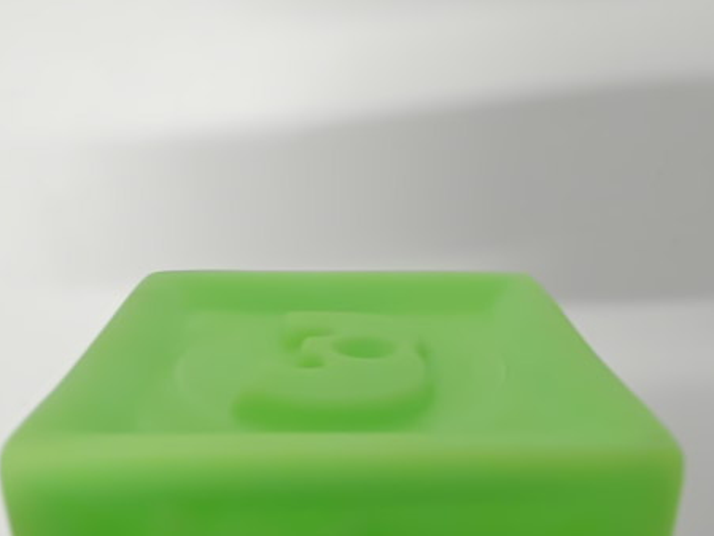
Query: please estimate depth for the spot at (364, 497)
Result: 2.8 in
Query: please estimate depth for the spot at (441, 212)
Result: 9.0 in
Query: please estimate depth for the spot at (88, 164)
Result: 8.9 in
